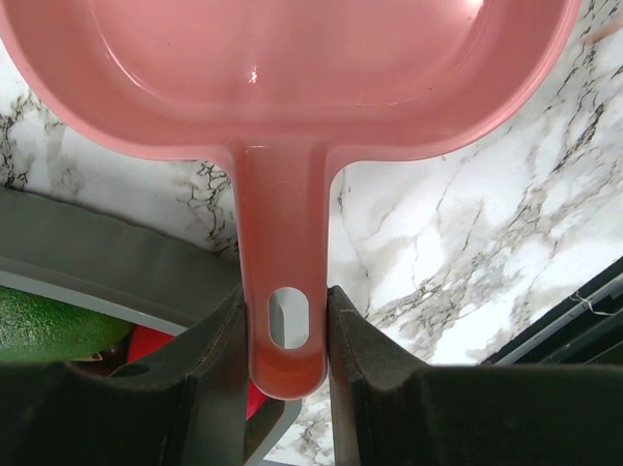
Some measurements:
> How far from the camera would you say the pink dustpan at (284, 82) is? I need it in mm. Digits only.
127
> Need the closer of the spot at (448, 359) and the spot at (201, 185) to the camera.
spot at (201, 185)
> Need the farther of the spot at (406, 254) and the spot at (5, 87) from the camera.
spot at (406, 254)
